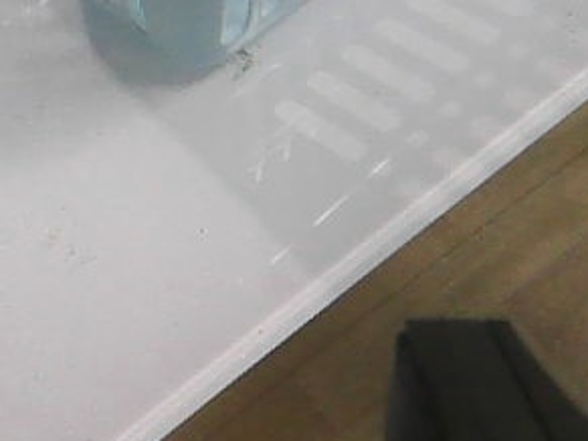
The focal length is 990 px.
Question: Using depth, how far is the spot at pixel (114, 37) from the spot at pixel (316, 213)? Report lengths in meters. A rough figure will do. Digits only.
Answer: 0.11

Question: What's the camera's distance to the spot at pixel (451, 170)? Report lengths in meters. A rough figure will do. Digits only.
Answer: 0.39

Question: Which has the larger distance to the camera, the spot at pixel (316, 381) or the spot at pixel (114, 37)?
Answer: spot at pixel (316, 381)

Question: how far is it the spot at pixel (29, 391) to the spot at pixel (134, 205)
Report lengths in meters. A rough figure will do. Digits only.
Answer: 0.08

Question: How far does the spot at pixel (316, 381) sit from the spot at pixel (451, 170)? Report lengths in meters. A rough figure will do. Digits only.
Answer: 0.72

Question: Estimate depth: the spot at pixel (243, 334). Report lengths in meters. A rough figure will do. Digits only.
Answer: 0.37

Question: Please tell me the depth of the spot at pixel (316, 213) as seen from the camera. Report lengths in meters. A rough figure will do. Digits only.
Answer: 0.39

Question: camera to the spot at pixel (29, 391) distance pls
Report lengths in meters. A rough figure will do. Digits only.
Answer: 0.35

